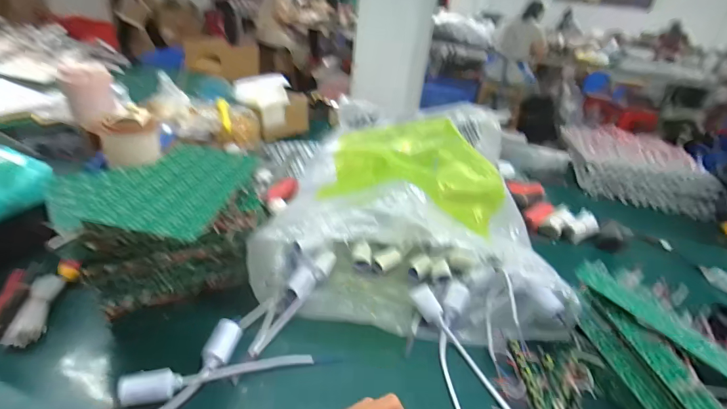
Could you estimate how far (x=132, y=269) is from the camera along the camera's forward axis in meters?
0.420

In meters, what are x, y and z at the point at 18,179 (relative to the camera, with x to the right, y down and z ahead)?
(-0.421, -0.030, 0.452)

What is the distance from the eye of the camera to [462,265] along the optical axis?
58.7 centimetres

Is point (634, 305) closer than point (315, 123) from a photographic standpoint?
Yes

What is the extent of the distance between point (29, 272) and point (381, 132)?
57.1 cm

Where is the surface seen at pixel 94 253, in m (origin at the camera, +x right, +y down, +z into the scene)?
(-0.287, 0.052, 0.395)

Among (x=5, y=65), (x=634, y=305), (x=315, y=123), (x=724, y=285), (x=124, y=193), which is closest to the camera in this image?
(x=124, y=193)

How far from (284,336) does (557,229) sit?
0.556m

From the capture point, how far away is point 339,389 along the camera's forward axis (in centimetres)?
42.2

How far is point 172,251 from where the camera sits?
1.421 ft

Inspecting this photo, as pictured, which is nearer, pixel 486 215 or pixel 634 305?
pixel 634 305

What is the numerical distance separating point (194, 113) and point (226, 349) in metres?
0.551

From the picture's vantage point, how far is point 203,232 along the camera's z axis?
14.34 inches

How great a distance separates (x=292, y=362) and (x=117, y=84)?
834 millimetres

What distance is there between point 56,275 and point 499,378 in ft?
1.838

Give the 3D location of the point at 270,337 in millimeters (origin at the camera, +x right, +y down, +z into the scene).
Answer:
(-112, 162, 449)

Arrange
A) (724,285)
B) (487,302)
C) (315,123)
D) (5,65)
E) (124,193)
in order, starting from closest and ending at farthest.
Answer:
(124,193) < (487,302) < (724,285) < (315,123) < (5,65)

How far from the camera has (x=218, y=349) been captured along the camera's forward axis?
411 millimetres

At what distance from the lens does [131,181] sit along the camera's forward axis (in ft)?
1.372

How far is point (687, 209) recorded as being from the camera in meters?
0.921

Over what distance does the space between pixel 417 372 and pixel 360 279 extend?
0.168 m

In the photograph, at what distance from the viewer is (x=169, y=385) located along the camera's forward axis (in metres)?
0.368

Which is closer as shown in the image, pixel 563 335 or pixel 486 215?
pixel 563 335
